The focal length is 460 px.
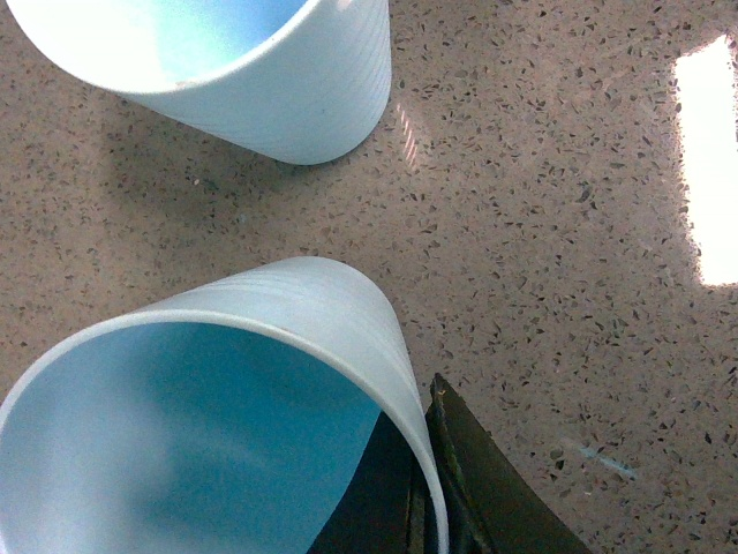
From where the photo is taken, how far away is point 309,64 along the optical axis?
8.8 centimetres

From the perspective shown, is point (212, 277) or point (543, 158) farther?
point (212, 277)

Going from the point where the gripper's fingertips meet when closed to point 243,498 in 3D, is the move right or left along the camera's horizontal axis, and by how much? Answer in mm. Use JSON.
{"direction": "left", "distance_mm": 43}

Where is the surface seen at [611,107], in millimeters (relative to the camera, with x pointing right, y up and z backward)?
(79, 57, -148)

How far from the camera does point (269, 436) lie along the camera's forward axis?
0.447 ft

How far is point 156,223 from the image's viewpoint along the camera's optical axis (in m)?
0.177

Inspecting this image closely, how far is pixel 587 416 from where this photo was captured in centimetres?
14.6

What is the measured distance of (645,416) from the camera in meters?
0.142

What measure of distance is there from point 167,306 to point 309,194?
0.350 ft

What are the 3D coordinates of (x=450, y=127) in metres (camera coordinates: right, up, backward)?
(0.028, 0.053, -0.157)

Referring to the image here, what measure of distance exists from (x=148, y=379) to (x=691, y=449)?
0.513ft

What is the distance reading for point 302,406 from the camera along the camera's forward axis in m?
0.150

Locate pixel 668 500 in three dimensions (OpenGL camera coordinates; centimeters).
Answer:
(9.2, -6.7, -14.0)

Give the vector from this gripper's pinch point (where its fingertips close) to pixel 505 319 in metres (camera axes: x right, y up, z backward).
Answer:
(0.035, 0.007, -0.050)

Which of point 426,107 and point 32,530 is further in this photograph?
point 426,107

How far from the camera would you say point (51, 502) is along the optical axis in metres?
0.082

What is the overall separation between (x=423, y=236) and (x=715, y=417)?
0.105 meters

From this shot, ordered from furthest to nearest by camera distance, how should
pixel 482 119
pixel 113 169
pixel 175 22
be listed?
pixel 113 169 > pixel 482 119 > pixel 175 22

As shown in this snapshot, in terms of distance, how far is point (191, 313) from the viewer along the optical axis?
6.3cm

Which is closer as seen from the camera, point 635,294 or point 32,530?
point 32,530

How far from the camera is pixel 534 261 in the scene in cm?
15.1

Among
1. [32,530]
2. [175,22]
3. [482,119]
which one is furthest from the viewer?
[482,119]

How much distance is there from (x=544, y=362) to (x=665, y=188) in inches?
2.63

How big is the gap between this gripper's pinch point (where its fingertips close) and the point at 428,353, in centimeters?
5.5

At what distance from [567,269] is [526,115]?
53 mm

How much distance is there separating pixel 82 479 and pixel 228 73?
0.081m

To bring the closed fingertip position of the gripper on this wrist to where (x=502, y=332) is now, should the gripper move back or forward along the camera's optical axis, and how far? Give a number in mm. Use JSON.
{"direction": "forward", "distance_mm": 50}
